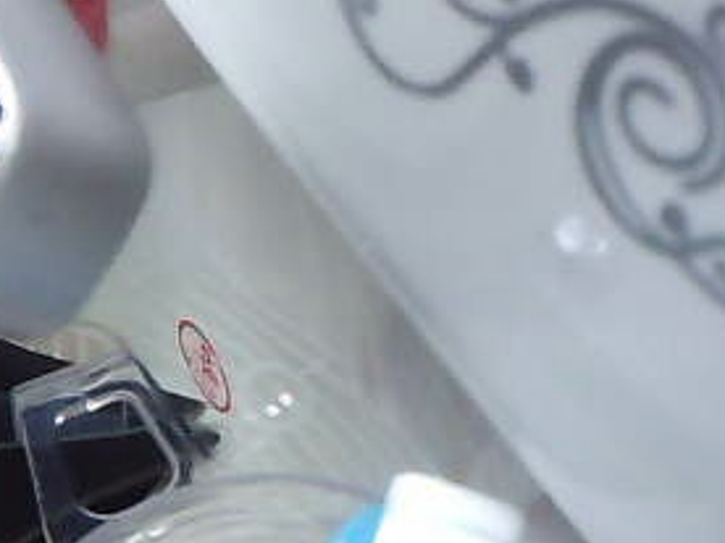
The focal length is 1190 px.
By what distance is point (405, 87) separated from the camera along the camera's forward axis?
0.318 ft

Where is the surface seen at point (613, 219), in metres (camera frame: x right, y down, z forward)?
(0.017, -0.004, 0.082)

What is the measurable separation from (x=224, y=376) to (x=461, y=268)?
0.19 m

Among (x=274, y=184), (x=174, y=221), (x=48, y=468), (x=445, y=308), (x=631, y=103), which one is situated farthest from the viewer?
(x=174, y=221)

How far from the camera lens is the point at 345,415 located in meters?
0.24

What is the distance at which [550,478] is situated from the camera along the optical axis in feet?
0.33

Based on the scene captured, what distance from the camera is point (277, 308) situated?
9.65 inches

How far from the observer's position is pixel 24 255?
0.11 metres

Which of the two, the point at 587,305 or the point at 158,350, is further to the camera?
the point at 158,350

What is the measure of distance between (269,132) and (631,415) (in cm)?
5.0

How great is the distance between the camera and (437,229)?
0.10 m

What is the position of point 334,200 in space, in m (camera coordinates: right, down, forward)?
(-0.003, -0.007, 0.114)

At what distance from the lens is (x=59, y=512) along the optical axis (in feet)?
0.60

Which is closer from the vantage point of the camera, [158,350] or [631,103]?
[631,103]

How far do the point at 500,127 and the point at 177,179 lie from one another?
7.15 inches

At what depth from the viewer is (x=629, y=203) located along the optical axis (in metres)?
0.08

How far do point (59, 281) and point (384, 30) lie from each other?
1.60 inches

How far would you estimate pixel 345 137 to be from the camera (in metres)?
0.11

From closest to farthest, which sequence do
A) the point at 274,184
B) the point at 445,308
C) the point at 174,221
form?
the point at 445,308 < the point at 274,184 < the point at 174,221

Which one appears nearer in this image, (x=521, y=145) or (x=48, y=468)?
(x=521, y=145)

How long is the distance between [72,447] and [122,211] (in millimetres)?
85

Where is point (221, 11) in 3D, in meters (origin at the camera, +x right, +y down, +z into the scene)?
(-0.013, -0.025, 0.118)
